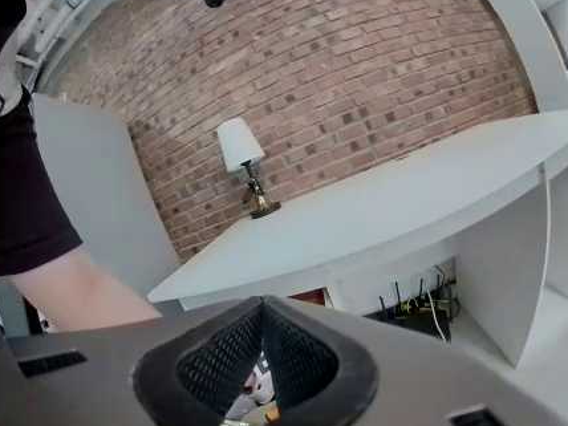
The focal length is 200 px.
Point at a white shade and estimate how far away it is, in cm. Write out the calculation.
Pixel: (240, 149)
Edge pixels: (222, 150), (252, 136)
Size in pixels = sqrt((252 - 222)**2 + (150 - 136)**2) = 33 px
True size ~ 12.7 cm
Distance from the camera = focal length * true size / size in pixels = 200 * 12.7 / 33 = 77.0 cm
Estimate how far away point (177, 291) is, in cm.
35.8
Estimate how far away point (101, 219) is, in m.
0.648
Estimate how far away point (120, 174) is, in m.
0.805
